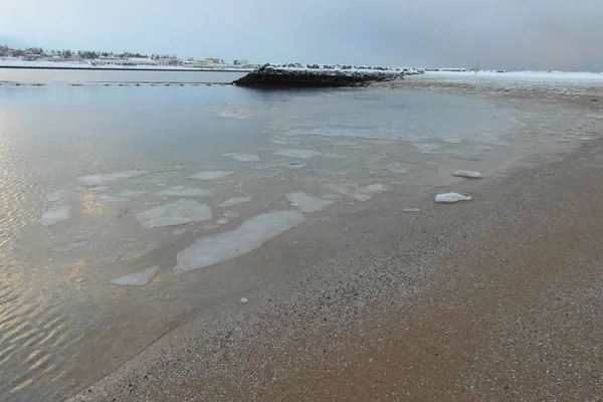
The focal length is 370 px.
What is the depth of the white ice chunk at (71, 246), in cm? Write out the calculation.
Edge pixels: (55, 251), (89, 241)
Real size: about 31.0 cm
Size in pixels = sqrt((89 - 55)^2 + (251 - 241)^2) = 35 px
Depth = focal length * real size / size in pixels = 370 * 31.0 / 35 = 327.7 cm
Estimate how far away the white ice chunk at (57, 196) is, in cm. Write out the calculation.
Edge pixels: (47, 197), (68, 192)
Real size: about 26.5 cm
Size in pixels = sqrt((68 - 47)^2 + (197 - 192)^2) = 22 px
Depth = focal length * real size / size in pixels = 370 * 26.5 / 22 = 445.7 cm
